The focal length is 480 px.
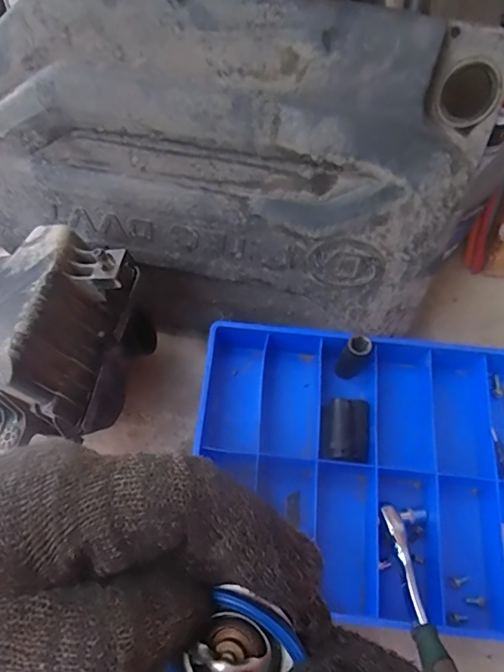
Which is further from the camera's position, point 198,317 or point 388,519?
point 198,317

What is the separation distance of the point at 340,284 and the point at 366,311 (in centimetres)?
5.1

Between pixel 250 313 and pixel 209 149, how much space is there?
0.698 feet

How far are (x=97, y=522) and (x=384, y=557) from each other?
1.731ft

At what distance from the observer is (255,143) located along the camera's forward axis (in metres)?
0.537

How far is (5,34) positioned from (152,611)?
60.7 centimetres

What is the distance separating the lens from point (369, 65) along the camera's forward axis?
1.733 ft

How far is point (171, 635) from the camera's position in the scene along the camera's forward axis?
5.12 inches

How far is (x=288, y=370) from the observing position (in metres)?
0.681

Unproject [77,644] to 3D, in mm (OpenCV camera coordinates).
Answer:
(-46, 82, 116)

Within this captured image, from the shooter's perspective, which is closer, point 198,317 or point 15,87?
point 15,87

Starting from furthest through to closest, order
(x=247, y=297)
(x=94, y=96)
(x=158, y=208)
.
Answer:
(x=247, y=297)
(x=158, y=208)
(x=94, y=96)

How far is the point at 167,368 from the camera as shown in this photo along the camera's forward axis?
0.673 meters

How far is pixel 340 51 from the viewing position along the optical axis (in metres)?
0.526

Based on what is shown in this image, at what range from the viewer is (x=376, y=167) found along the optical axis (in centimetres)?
54.5

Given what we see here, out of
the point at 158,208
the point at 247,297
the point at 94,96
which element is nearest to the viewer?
the point at 94,96

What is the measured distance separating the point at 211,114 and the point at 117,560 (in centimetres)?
49.2

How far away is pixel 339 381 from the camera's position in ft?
2.230

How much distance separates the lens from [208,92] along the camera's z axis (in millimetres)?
526

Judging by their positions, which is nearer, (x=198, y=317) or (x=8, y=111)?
(x=8, y=111)

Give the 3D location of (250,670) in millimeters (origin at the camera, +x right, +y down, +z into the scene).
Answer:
(0, 101, 135)

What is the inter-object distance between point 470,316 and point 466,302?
25 millimetres

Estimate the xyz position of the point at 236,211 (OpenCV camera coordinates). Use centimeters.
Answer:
(-2.0, -13.7, 57.3)
